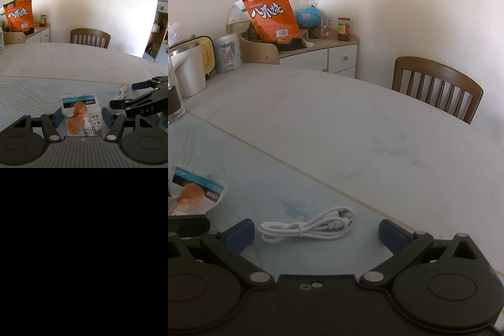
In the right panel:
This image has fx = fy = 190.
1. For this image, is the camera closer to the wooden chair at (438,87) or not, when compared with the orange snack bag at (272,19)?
no
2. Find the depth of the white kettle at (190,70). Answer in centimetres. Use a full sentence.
The white kettle at (190,70) sits 30.7 centimetres from the camera.
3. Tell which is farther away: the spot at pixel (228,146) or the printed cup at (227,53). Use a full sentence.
Of the spot at pixel (228,146) and the printed cup at (227,53), the one sitting further away is the printed cup at (227,53).
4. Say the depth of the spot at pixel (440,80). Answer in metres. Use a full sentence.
In this image, the depth of the spot at pixel (440,80) is roughly 0.755 metres.
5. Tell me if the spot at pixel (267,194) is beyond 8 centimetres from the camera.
yes
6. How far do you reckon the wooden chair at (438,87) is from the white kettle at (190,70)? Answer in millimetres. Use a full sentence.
A string stretched from the wooden chair at (438,87) to the white kettle at (190,70) would measure 971 millimetres.
